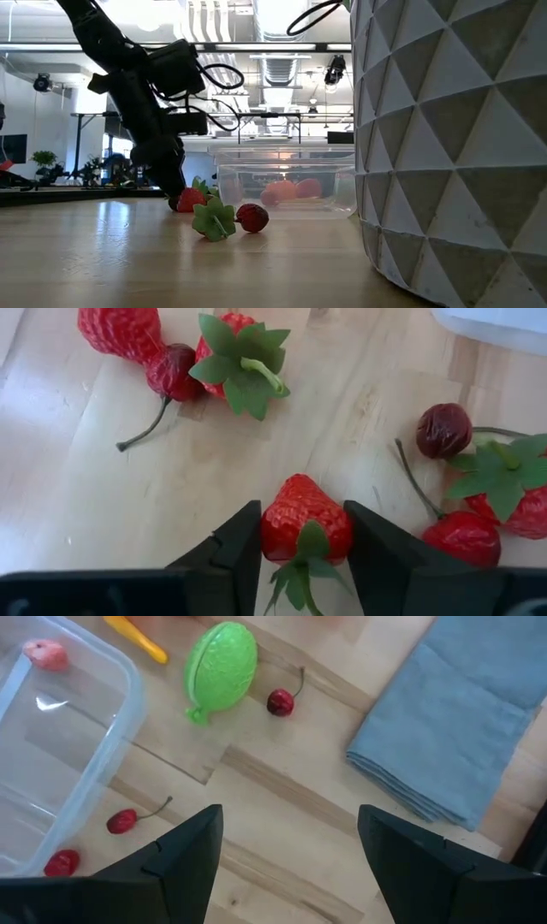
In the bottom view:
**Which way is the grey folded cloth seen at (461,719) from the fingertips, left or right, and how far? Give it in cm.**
15.7 centimetres right

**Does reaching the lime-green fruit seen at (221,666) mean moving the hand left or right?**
left

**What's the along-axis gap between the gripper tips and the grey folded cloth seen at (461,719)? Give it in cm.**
15.1 centimetres

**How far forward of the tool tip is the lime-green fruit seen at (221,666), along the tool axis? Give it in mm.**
121 millimetres

